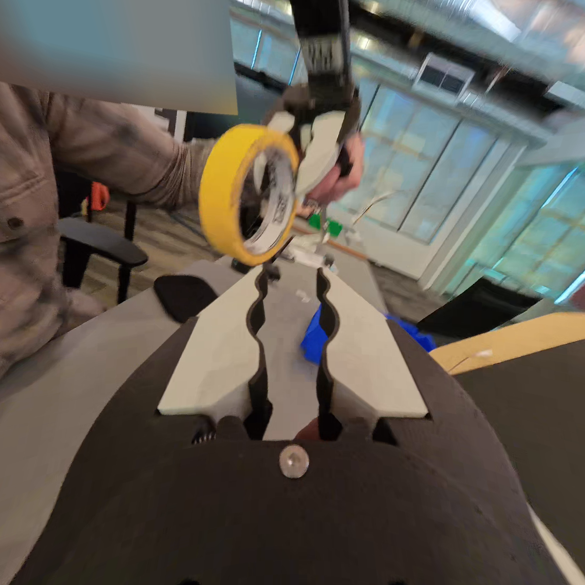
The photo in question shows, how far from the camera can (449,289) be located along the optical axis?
193.23 inches

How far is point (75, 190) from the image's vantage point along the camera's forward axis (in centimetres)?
136.2

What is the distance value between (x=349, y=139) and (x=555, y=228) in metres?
6.292

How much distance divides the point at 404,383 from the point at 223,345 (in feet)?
0.185

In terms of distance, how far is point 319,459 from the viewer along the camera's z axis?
0.164ft

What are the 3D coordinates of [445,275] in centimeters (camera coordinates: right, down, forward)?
(301.2, -33.9, 482.8)

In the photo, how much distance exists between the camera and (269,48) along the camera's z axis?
414.4 centimetres

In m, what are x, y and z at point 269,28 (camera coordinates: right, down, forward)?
(-0.376, -4.309, 4.011)

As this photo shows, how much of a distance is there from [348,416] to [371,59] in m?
4.891

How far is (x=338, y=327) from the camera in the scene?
0.090 m

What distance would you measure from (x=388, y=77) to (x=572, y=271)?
4.788 meters

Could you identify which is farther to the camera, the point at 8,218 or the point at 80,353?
the point at 80,353

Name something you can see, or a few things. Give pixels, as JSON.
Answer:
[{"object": "roll", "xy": [248, 193]}]

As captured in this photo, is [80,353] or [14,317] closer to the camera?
[14,317]

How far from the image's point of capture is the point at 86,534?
4.0cm

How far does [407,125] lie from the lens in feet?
14.115

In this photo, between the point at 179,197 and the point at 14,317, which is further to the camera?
the point at 179,197

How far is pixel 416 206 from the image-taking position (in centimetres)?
477.8
